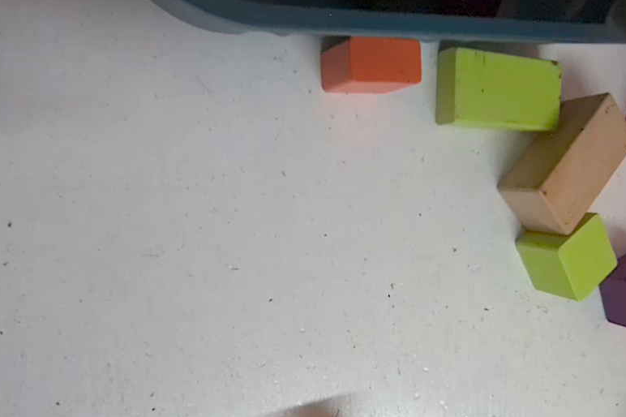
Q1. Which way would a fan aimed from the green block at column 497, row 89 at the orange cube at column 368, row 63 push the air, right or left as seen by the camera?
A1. left

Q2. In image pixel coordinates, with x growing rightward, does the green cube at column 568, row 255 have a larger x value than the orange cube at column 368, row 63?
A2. yes

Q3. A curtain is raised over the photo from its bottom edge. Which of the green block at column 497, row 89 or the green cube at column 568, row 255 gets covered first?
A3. the green cube

